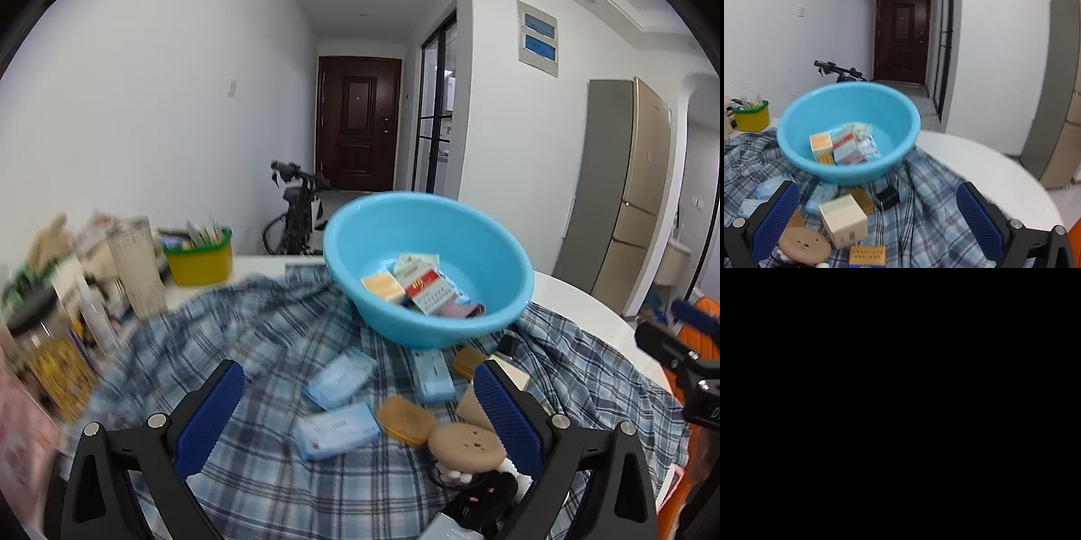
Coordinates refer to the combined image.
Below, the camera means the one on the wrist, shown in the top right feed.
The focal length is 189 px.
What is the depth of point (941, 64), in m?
2.679
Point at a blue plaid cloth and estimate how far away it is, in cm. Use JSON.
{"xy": [926, 229], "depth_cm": 27.4}
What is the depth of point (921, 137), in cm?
60.1
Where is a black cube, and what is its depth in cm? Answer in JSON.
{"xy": [888, 199], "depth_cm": 32.2}
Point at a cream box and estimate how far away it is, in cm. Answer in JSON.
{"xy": [843, 219], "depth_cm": 24.8}
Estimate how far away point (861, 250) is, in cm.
23.6
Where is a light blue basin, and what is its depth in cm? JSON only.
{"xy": [804, 119], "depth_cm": 45.4}
